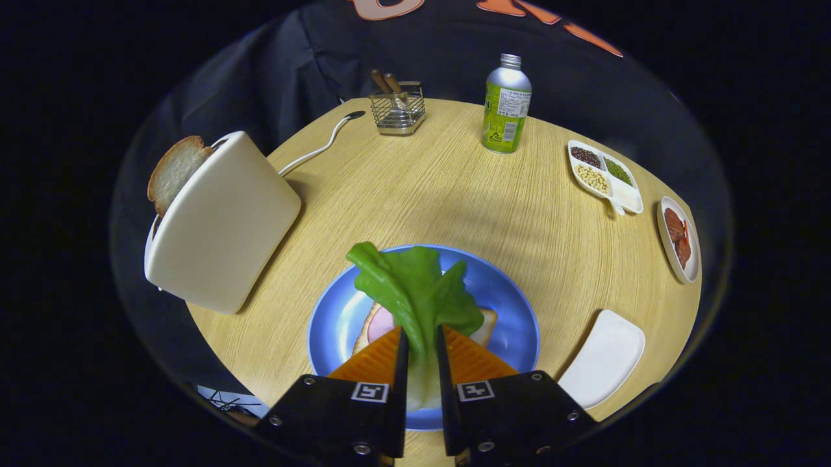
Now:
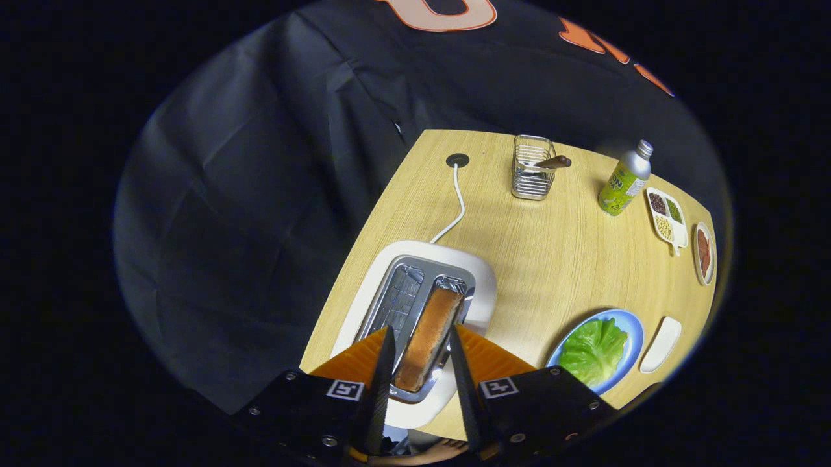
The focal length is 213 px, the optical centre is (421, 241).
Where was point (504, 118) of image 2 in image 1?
[430, 89]
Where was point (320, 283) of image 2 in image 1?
hidden
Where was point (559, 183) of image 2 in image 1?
[438, 125]
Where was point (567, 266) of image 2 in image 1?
[402, 190]
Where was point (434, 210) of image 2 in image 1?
[309, 150]
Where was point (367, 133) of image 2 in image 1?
[313, 105]
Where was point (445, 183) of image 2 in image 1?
[331, 131]
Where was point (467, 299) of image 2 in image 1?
moved
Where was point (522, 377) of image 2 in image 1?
on the gripper
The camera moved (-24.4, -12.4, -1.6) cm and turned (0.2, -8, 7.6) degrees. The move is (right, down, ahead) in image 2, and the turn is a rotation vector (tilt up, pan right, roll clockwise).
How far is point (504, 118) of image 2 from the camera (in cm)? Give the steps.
Same point in image 1: (430, 89)
Lens distortion: too large to triangulate
Depth ~ 54.5 cm
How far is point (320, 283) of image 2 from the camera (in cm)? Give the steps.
Same point in image 1: hidden, so can't triangulate
Depth ~ 77.5 cm
